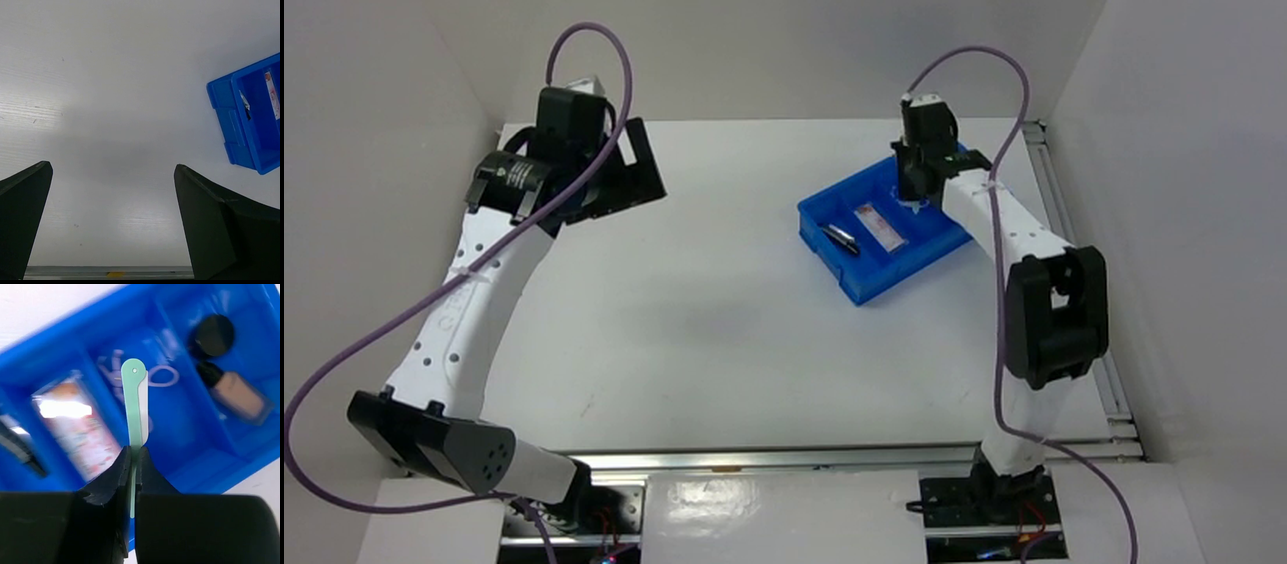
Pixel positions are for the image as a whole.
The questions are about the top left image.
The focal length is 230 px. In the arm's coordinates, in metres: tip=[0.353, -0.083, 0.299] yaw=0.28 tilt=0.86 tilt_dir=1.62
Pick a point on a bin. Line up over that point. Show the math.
Bin: pixel (237, 116)
Going straight down, the gripper lands at: (79, 142)
Error right in the picture ~ 0.275 m
Error up in the picture ~ 0.048 m
Picture right, in the arm's axes = (cos(yaw), sin(yaw)) = (cos(0.28), sin(0.28)) = (0.961, 0.276)
Picture up, in the arm's axes = (-sin(yaw), cos(yaw)) = (-0.276, 0.961)
Move = error right * picture right + error up * picture up = 0.275 * (0.961, 0.276) + 0.048 * (-0.276, 0.961) = (0.251, 0.122) m
Target = tip + move = (0.353, -0.083) + (0.251, 0.122) = (0.604, 0.039) m
Distance to move = sqrt(0.251**2 + 0.122**2) = 0.279 m
Lined up already (within 0.02 m)? 0.279 >= 0.02, so no
